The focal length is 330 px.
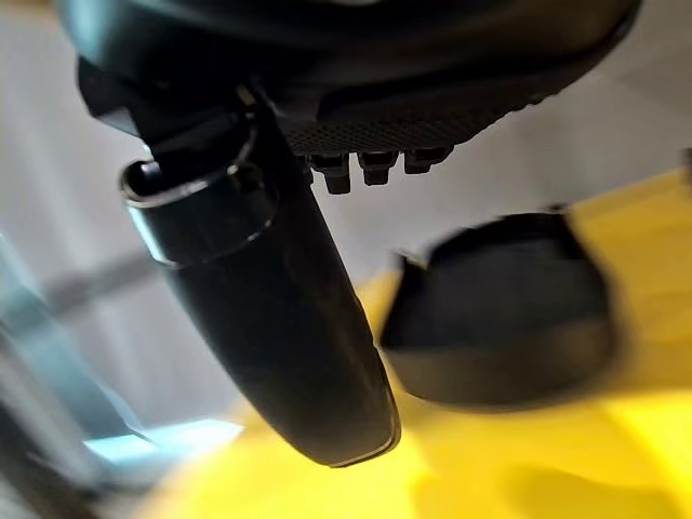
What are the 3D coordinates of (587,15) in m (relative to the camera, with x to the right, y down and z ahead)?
(0.034, -0.035, 0.045)

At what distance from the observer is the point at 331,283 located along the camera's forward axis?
0.062m

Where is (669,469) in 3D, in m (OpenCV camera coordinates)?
(0.099, 0.061, 0.097)

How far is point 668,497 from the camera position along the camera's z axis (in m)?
0.091

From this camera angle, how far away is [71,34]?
0.043 metres

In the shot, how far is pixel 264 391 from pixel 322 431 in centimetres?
1.9

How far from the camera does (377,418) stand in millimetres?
80

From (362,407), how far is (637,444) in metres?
0.102

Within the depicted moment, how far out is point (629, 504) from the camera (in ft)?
0.309

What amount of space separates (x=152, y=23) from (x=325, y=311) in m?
0.048

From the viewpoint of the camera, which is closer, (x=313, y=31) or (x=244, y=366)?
(x=313, y=31)

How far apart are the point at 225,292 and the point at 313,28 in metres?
0.039

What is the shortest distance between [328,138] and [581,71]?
0.044 meters

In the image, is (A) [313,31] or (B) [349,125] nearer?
(A) [313,31]

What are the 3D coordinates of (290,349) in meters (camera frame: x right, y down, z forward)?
(-0.010, 0.015, 0.061)

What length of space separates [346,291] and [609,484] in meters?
0.110

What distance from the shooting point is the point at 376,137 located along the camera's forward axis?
67 millimetres

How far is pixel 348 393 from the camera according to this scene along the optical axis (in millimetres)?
71

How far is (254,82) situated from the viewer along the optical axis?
0.048 metres

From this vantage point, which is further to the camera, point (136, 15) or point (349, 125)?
point (349, 125)

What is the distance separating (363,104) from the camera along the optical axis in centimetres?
5.4
